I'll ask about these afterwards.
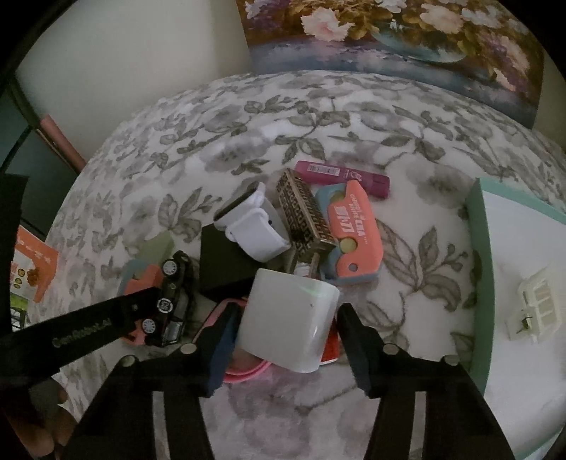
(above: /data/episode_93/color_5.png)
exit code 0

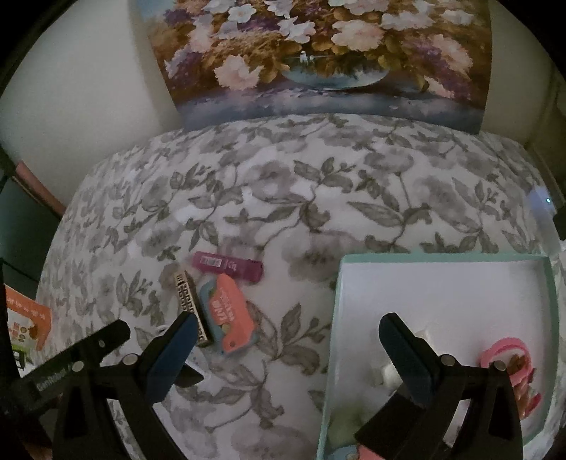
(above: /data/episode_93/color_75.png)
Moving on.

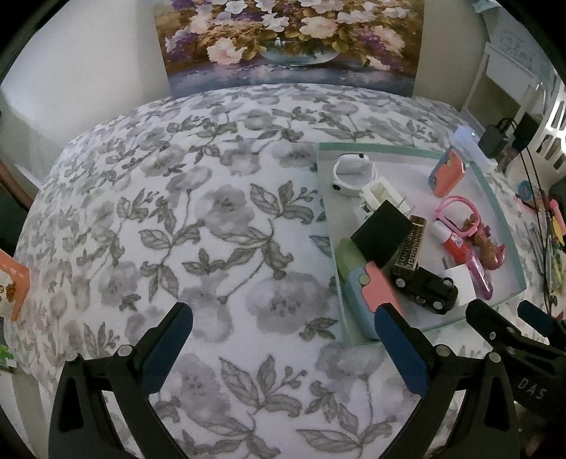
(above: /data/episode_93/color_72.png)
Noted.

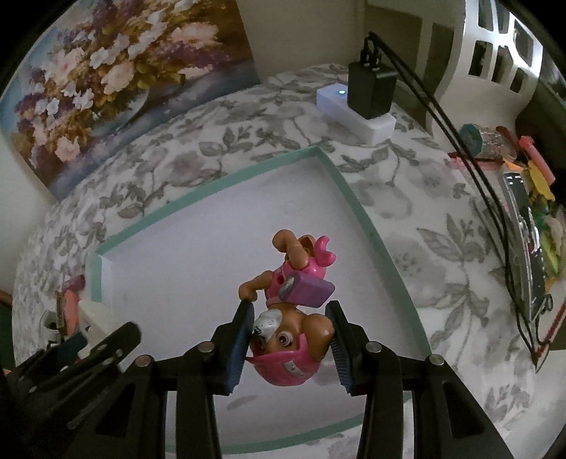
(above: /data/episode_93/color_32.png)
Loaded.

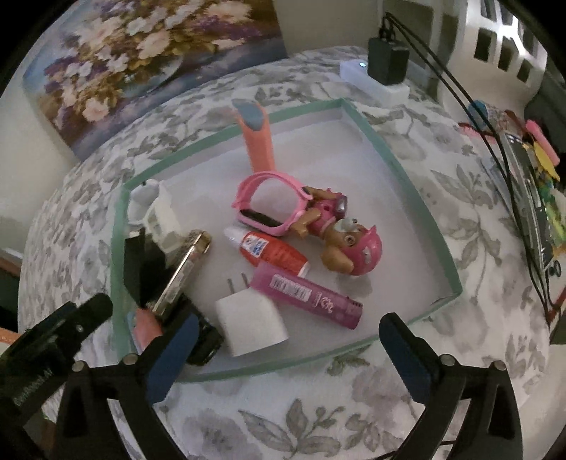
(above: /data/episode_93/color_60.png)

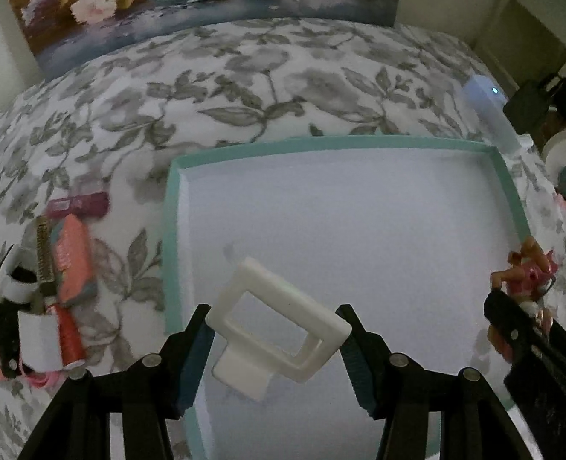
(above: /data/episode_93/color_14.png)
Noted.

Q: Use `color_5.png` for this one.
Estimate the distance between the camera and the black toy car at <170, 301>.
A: 5.0 inches
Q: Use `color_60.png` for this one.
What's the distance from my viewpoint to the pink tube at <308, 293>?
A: 5.5 inches
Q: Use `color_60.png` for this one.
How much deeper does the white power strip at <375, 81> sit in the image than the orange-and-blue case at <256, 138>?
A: 2.2 inches
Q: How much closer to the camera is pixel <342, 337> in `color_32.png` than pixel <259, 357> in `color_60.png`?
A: 2.8 inches
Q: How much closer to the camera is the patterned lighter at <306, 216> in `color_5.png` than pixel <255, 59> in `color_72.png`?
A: 8.4 inches
